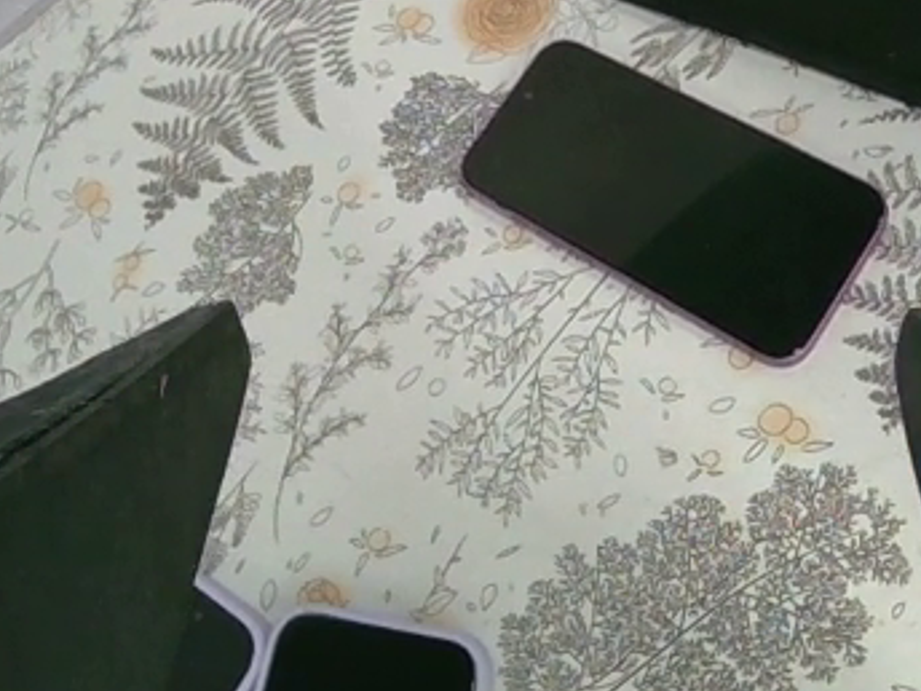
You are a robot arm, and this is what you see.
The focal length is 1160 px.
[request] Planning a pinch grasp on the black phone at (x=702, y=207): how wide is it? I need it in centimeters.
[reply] around 6.8 cm
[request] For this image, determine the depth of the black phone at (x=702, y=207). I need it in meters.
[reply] around 0.401 m
